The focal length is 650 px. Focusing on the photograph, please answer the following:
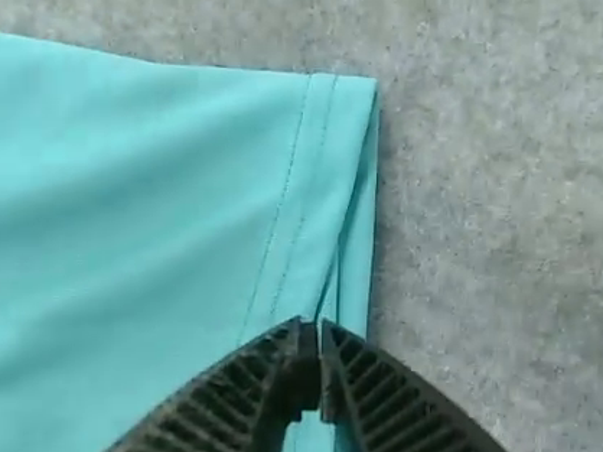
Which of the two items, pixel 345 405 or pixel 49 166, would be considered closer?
pixel 345 405

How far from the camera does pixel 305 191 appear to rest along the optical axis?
0.195 metres

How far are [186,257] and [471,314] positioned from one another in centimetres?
8.7

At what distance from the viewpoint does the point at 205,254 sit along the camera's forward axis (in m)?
0.198

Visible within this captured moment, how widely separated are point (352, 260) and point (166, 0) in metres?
0.096

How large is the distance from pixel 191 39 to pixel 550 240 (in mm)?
124

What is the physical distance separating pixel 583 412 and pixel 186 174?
0.459 feet

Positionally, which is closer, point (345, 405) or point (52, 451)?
point (345, 405)

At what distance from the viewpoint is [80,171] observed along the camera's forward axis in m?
0.199

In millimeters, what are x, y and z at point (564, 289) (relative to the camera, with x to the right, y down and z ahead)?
(80, 19, 193)

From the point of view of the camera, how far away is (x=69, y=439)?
0.199 m

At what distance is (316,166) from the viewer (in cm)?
19.5

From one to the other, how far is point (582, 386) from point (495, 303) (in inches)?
1.44

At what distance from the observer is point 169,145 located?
19.8cm

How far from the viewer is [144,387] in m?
0.199

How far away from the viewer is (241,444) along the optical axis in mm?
96

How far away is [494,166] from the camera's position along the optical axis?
195mm

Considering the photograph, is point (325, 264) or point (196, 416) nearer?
point (196, 416)

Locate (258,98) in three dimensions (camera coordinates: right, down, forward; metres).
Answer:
(-0.012, -0.037, 0.197)

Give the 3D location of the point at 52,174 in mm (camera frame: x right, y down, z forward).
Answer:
(-72, -15, 200)

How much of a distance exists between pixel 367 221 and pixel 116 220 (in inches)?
2.93
